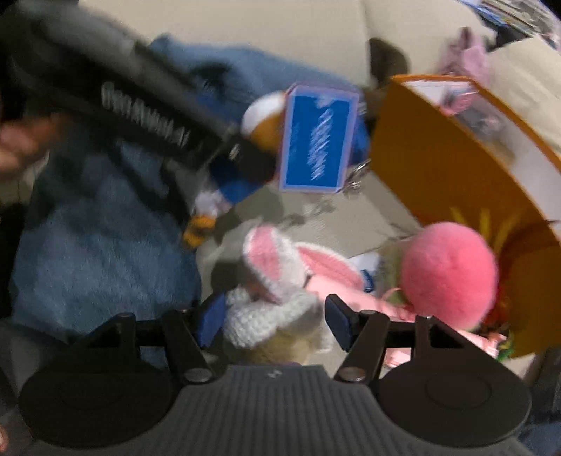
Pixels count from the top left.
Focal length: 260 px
the surface at 376,173 distance to camera = 28.7 cm.
the surface at 352,69 z-depth = 37.2 cm.
sensor-to-surface at 240,138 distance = 12.7 cm.
